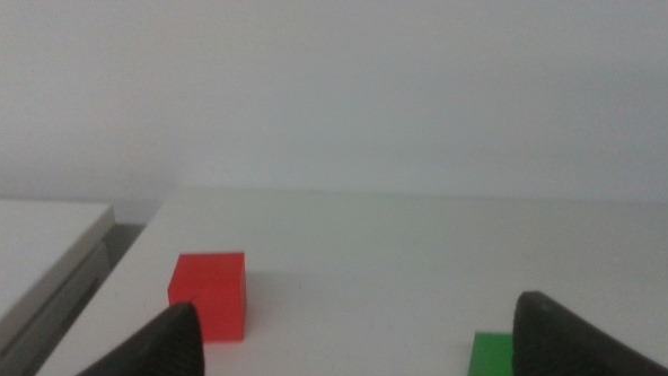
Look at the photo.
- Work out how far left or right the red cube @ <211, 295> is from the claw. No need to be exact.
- left 10cm
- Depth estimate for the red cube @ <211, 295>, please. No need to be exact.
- 37cm
